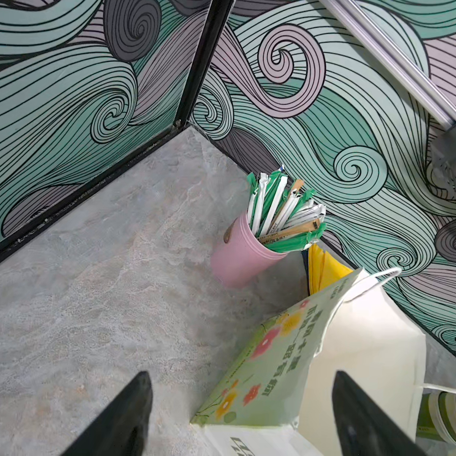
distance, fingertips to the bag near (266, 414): 18.2 centimeters
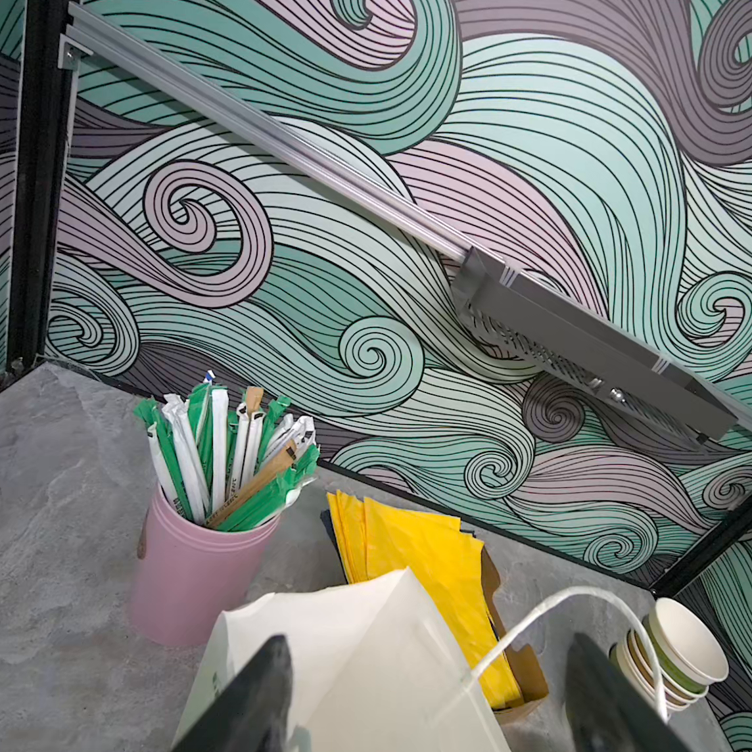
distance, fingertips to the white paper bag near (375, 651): 19.5 centimeters
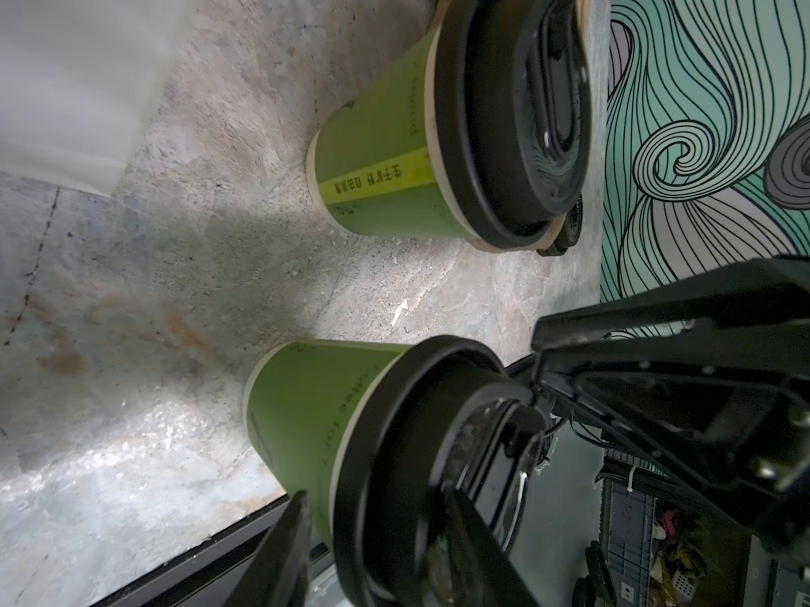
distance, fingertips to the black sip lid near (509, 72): 12.2 centimeters
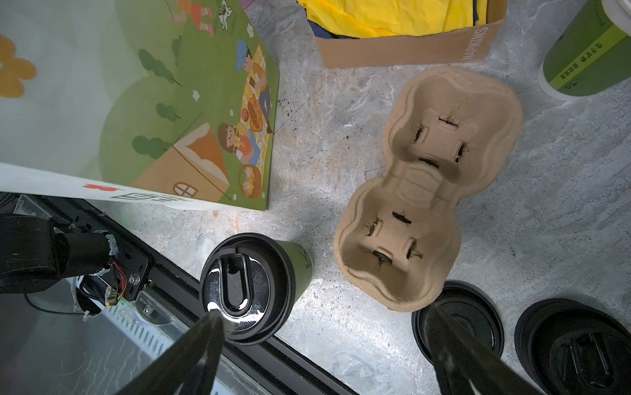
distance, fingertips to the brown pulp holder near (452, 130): 22.9 centimeters
